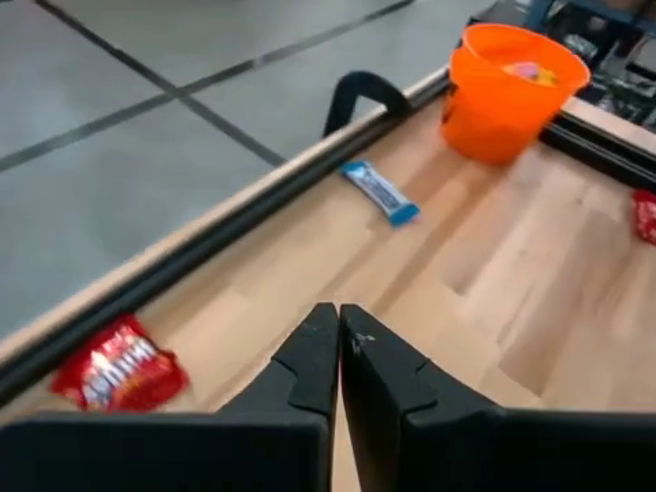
The point at 317,41 is at a depth of 272.9 centimeters.
The range from the camera to the red candy at 118,369 is 28.2 centimeters.
Subtracting the depth of the point at 380,197 from that of the point at 335,123 gives 15.0 centimeters.
The z-distance from the camera to the point at 86,353 is 28.9 centimeters.
In this image, the depth of the point at 548,89 is roughly 47.3 centimeters.
Of the two, the point at 522,220 and the point at 140,40, the one nearest the camera is the point at 522,220.
Between the point at 380,197 and the point at 317,41, the distance is 257.6 centimeters.
Between the point at 335,123 and the red candy at 118,369, the distance is 43.5 centimeters.
